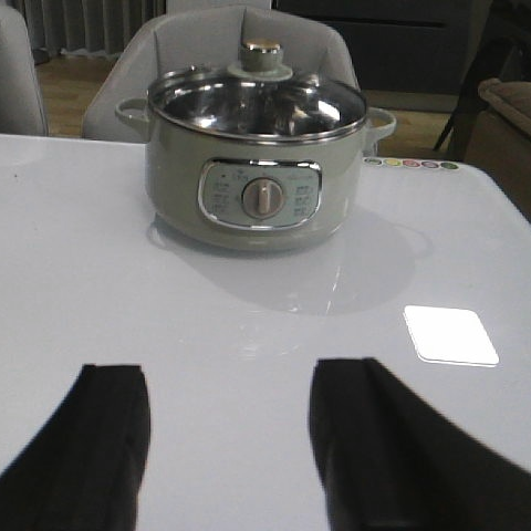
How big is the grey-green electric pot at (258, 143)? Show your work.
True size ≈ 24.7 cm
Opposite edges: (149, 91), (349, 208)
Apparent size = √((349 − 149)² + (208 − 91)²) = 232 px
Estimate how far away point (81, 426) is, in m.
0.09
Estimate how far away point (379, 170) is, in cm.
77.9
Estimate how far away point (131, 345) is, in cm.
46.1
